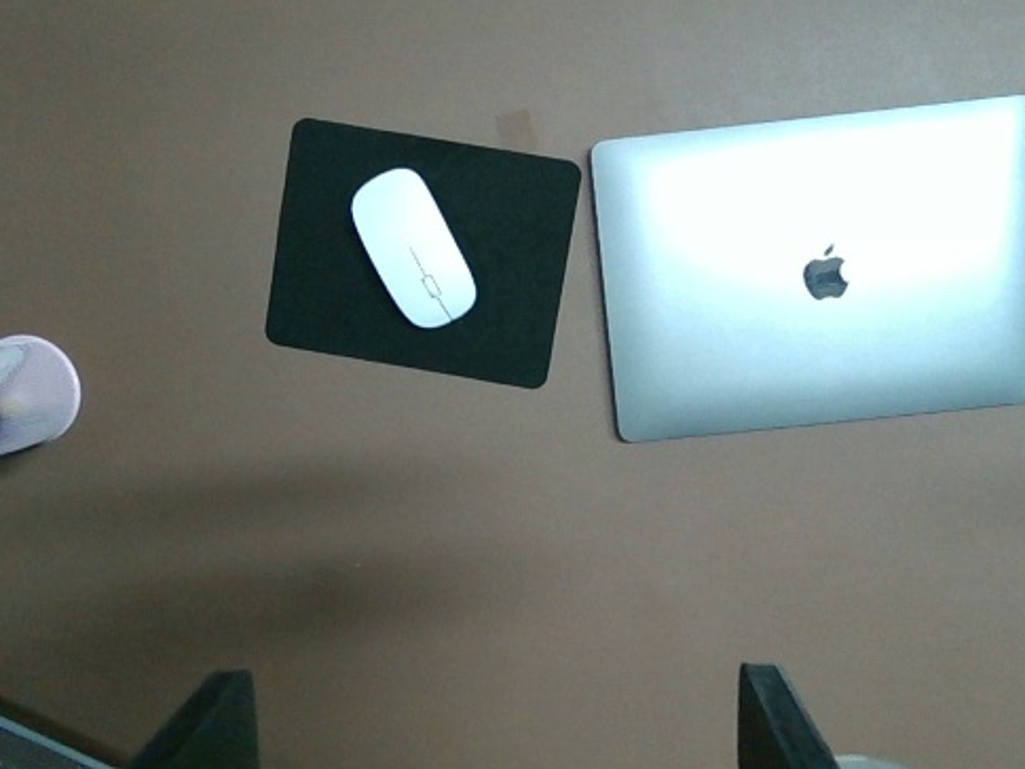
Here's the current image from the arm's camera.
In a left-right mirrored copy of this photo, which side shows the silver-grey laptop at (816, 271), left or right?
left
If something were placed exactly halfway between the white mouse at (417, 260) and the silver-grey laptop at (816, 271), would it appear to the right of the white mouse at (417, 260)?
yes
